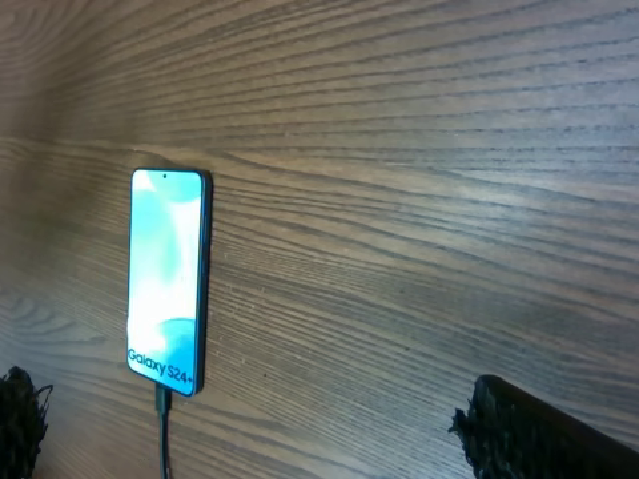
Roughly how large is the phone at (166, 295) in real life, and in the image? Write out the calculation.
True size ≈ 15.6 cm
Endpoints: (163, 384), (172, 169)
Size in the image = √((172 - 163)² + (384 - 169)²) = 215 px
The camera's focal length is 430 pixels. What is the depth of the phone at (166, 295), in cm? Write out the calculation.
Depth = focal length × true size / size in the image = 430 × 15.6 / 215 = 31.2 cm
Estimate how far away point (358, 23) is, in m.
0.225
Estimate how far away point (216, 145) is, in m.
0.284
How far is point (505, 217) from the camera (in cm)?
19.2
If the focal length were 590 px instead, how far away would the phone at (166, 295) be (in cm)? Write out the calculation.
Depth = focal length × true size / size in the image = 590 × 15.6 / 215 = 42.8 cm
